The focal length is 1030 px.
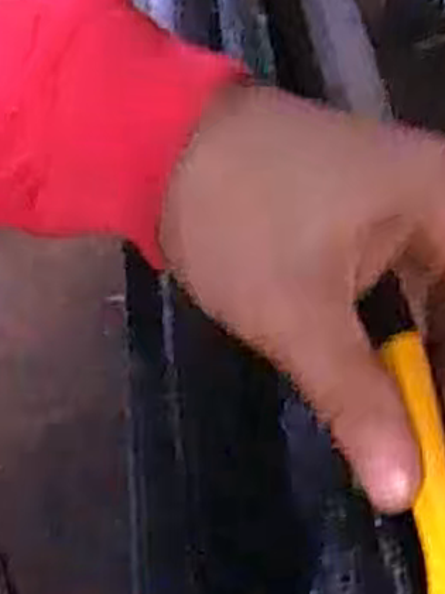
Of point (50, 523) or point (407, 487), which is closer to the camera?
point (407, 487)

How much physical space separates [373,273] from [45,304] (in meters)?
0.770

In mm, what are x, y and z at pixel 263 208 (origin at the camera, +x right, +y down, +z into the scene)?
(10, -22, 257)

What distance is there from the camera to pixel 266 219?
0.257 metres

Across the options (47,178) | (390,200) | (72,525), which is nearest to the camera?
(390,200)

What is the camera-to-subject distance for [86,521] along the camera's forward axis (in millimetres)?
829

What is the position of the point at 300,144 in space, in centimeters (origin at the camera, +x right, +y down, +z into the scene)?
(1.9, -3.8, 25.6)

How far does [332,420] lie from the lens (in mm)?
256

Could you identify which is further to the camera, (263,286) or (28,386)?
(28,386)

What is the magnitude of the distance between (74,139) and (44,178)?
17 mm

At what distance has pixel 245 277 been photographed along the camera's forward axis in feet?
0.856

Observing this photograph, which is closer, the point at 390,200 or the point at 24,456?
the point at 390,200

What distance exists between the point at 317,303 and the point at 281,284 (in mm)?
10

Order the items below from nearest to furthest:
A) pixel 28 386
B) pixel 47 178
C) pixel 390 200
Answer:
1. pixel 390 200
2. pixel 47 178
3. pixel 28 386

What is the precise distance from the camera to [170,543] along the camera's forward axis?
741 millimetres

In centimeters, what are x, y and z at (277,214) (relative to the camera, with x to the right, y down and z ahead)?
(1.4, -2.1, 25.7)

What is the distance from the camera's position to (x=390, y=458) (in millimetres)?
255

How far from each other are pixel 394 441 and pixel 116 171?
0.345ft

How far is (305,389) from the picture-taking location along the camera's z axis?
0.842 feet

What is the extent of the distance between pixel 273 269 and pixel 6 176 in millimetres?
83

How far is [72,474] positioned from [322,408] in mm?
629

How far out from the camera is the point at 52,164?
28.4 cm

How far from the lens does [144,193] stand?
11.42 inches
